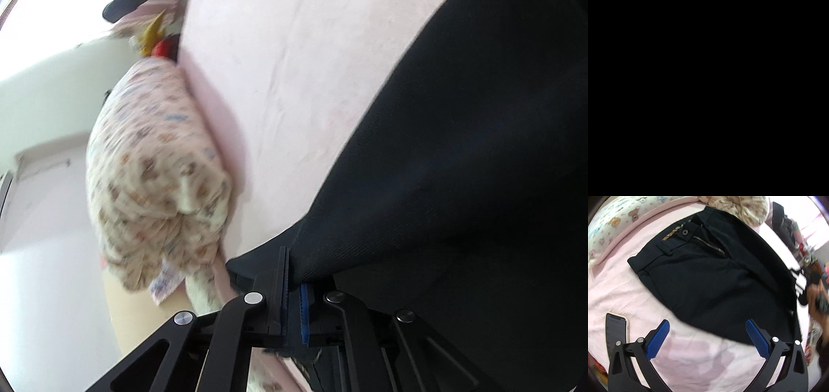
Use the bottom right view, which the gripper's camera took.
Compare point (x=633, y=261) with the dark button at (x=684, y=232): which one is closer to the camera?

Point (x=633, y=261).

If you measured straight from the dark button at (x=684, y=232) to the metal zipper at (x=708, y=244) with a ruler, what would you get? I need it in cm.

roughly 7.9 cm

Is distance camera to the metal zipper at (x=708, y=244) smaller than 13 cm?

No.

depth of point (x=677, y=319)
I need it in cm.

I'd say 16.7 cm.

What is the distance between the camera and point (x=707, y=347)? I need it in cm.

Estimated at 17.1 cm.

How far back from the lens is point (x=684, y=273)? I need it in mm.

About 182 mm from the camera.

